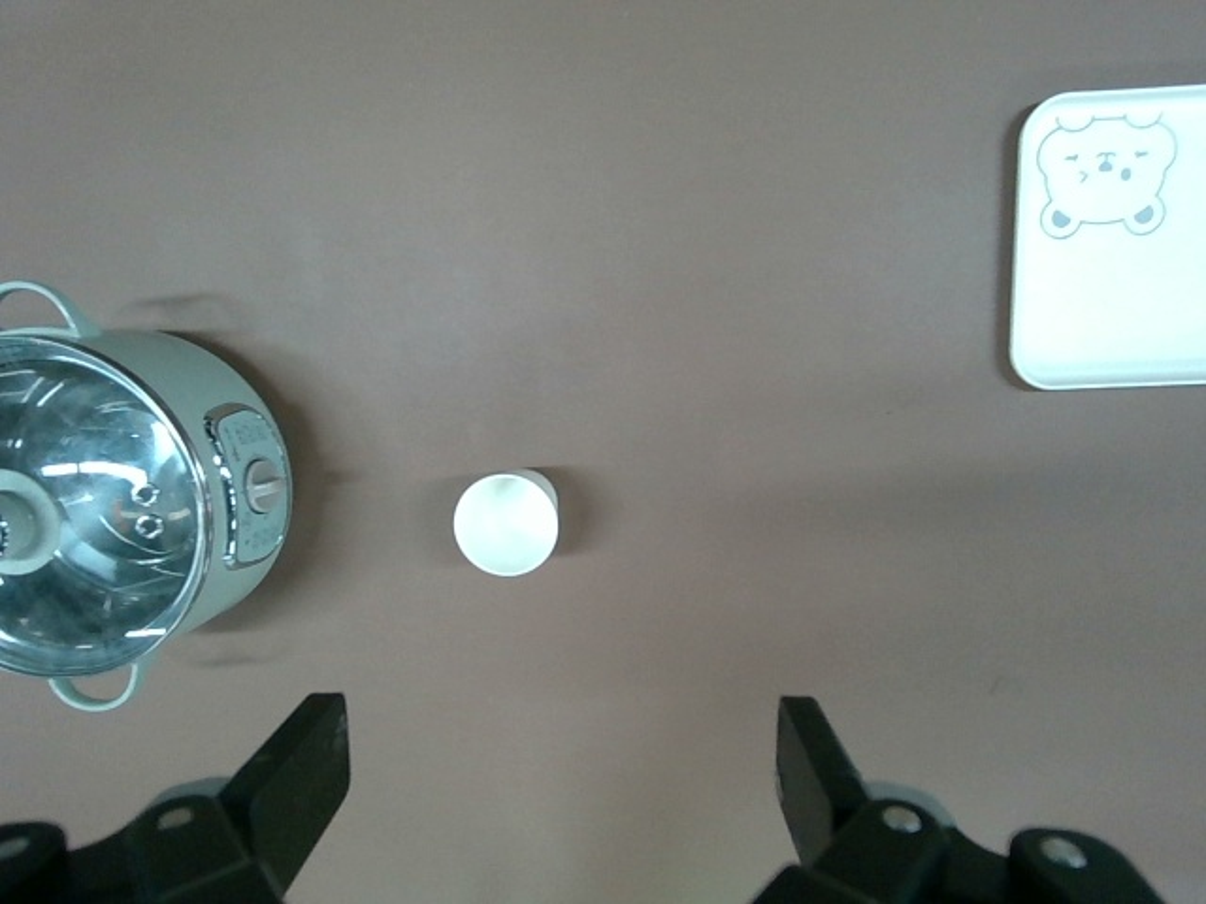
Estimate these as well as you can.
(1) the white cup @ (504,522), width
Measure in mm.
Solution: Approximately 77 mm
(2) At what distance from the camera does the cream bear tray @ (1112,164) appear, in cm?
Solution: Approximately 55.5 cm
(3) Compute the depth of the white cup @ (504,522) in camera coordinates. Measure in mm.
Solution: Approximately 534 mm
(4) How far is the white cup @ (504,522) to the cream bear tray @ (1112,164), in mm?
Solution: Approximately 537 mm
